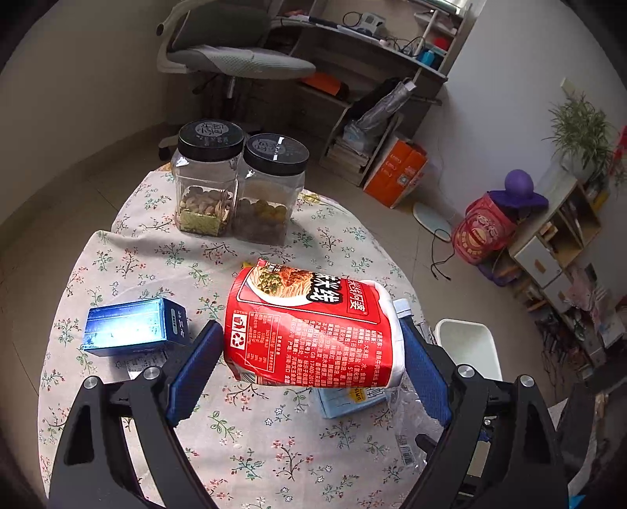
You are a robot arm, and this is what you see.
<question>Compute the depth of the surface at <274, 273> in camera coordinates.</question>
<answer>~0.124 metres</answer>
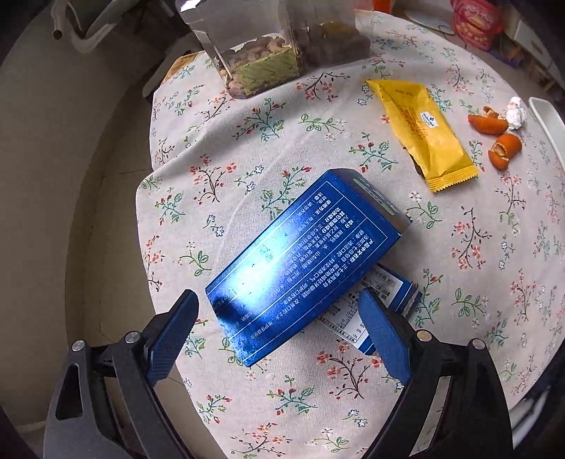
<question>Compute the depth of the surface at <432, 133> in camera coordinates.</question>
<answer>~0.142 metres</answer>
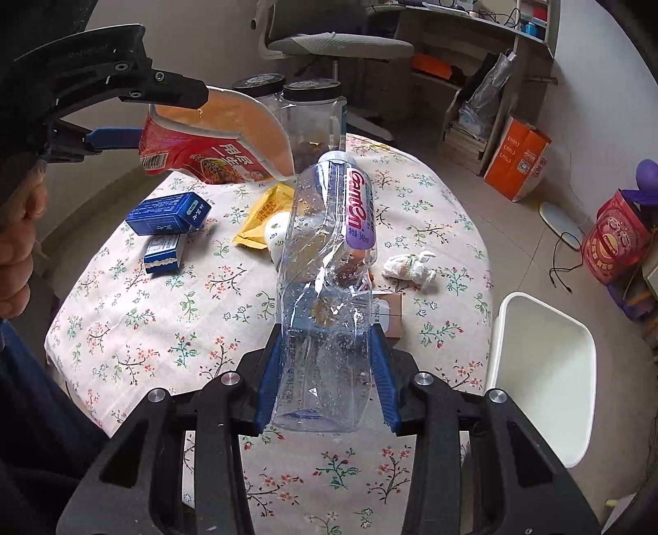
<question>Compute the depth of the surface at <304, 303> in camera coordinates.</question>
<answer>~0.119 metres</answer>
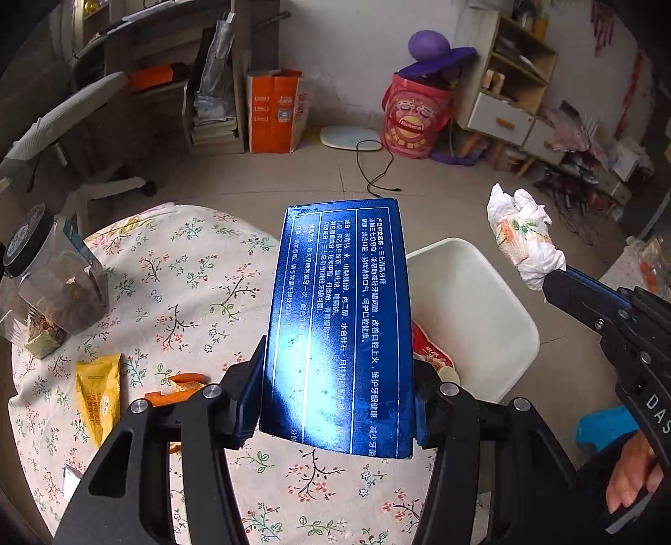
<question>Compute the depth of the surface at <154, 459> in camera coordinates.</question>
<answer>~0.047 metres</answer>
